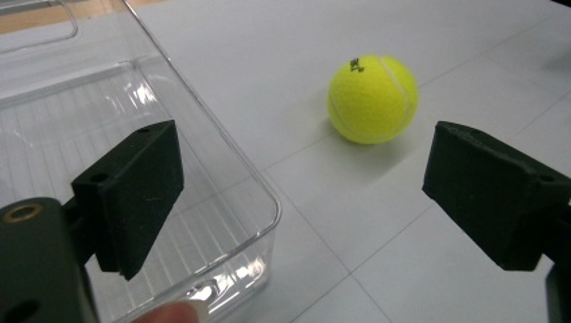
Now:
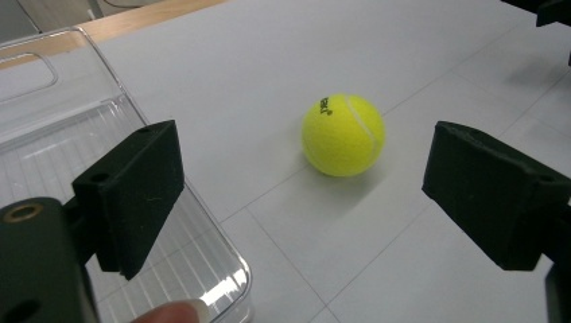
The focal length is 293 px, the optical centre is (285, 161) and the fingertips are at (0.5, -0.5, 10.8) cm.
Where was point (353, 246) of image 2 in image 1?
[381, 216]
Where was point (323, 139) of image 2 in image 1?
[353, 96]
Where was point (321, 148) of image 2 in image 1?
[350, 107]
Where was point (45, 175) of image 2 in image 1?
[58, 134]
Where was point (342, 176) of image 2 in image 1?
[370, 144]
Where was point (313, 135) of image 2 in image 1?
[341, 93]
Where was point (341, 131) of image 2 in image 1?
[373, 88]
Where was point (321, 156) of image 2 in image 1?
[349, 117]
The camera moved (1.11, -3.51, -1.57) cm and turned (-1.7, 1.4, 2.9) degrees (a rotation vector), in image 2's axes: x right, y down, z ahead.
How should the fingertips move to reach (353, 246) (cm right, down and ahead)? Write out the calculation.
In image 1: (381, 216)
Lens distortion: small
Corrected for the turn = (381, 216) rotated by (1.7, -1.4, -2.9) degrees = (375, 202)
Shift in y = 202 − 246 = -44 px
Pixels from centre = 202 − 161 = 41 px
Depth = (focal length × move down − pixels from centre × move ahead) / shift = (293 × (-3.51) − 41 × (-1.57)) / (-44) = (-1028.43 − (-64.37)) / (-44) = -964.06 / (-44) = 21.9 cm
Right of the camera = (x − centre x) × depth / focal length = (353 − 285) × 21.9 / 293 = 5.1 cm
Down from the camera = (y − centre y) × depth / focal length = (246 − 161) × 21.9 / 293 = 6.4 cm
Offset = (right, down, depth) − fingertips = (5.1, 6.4, 21.9) − (0.5, -0.5, 10.8) = (4.6, 6.9, 11.1) cm
Would closing now pinch that exact spot? no
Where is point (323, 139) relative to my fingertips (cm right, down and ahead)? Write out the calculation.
In image 1: (353, 96)
Lens distortion: small
Corrected for the turn = (353, 96) rotated by (1.7, -1.4, -2.9) degrees = (342, 84)
Shift in y = 84 − 139 = -55 px
Pixels from centre = 84 − 161 = -77 px
Depth = (focal length × move down − pixels from centre × move ahead) / shift = (293 × (-3.51) − (-77) × (-1.57)) / (-55) = (-1028.43 − 120.89) / (-55) = -1149.32 / (-55) = 20.9 cm
Right of the camera = (x − centre x) × depth / focal length = (323 − 285) × 20.9 / 293 = 2.7 cm
Down from the camera = (y − centre y) × depth / focal length = (139 − 161) × 20.9 / 293 = -1.6 cm
Offset = (right, down, depth) − fingertips = (2.7, -1.6, 20.9) − (0.5, -0.5, 10.8) = (2.2, -1.1, 10.1) cm
Would closing now pinch that exact spot? no
